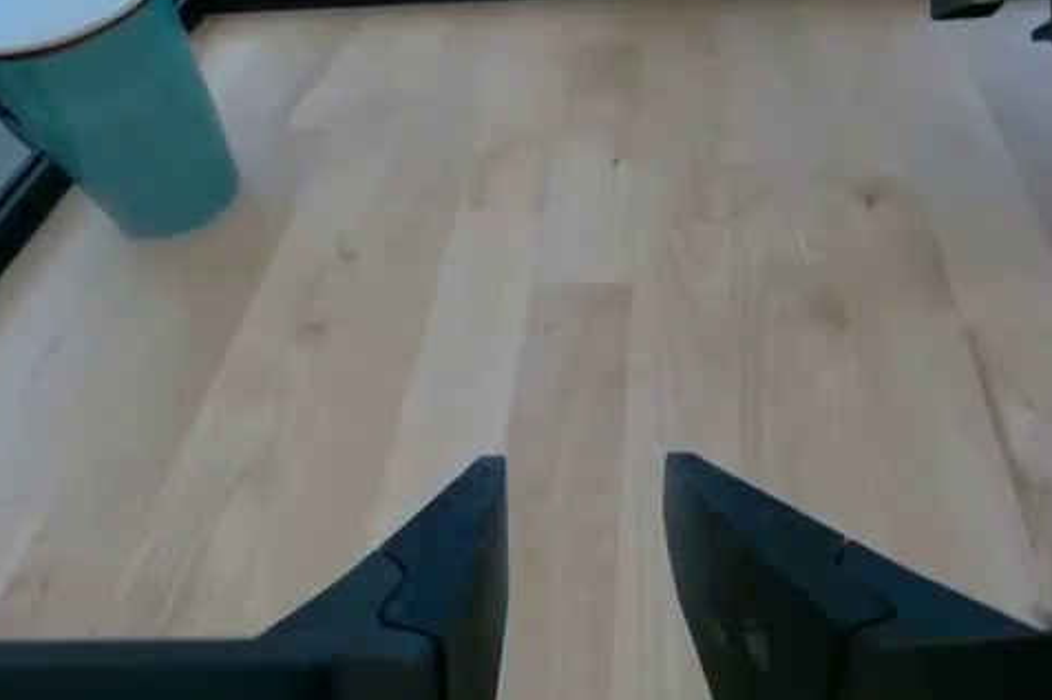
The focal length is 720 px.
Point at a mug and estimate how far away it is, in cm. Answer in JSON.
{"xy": [69, 36], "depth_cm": 29.9}
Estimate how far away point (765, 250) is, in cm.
33.3
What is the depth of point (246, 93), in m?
0.474
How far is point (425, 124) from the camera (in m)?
0.428
